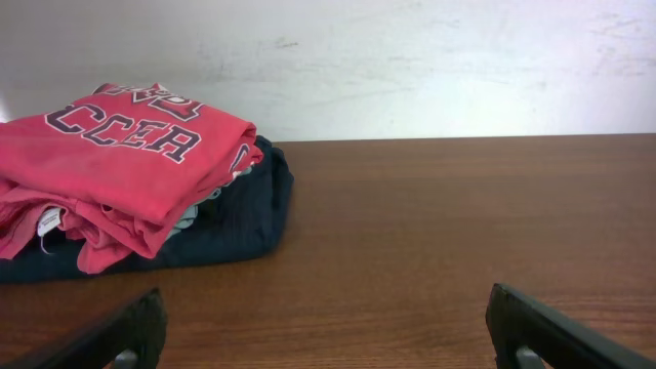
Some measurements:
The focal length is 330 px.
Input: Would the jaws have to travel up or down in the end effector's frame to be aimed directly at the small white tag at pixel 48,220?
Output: down
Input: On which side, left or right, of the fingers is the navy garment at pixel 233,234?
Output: left
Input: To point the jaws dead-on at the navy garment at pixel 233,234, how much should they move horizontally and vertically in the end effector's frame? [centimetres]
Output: left by 9.8, down by 12.1
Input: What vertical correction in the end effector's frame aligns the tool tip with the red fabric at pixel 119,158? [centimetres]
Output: down by 3.4
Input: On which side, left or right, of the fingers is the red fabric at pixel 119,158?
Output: left
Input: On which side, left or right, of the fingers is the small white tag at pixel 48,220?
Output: left
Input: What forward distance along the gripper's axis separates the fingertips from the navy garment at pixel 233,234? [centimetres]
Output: 21.1
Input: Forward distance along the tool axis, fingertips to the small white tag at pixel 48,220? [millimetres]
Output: 158
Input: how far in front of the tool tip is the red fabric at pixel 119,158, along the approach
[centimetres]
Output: 20.0
